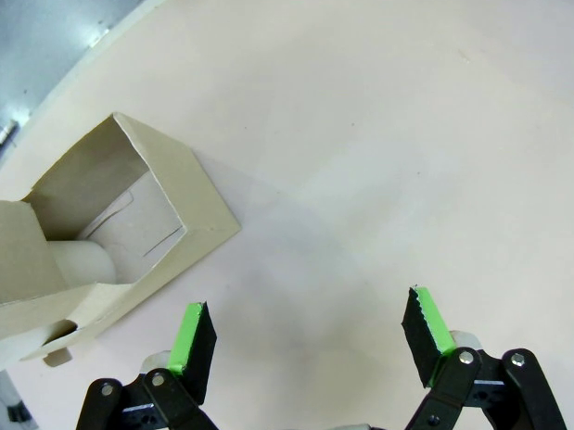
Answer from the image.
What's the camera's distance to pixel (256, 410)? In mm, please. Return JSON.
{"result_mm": 235}
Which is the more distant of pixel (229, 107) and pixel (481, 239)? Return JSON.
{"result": "pixel (229, 107)"}
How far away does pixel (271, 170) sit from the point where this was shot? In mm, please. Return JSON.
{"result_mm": 246}
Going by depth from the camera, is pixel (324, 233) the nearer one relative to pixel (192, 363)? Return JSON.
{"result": false}
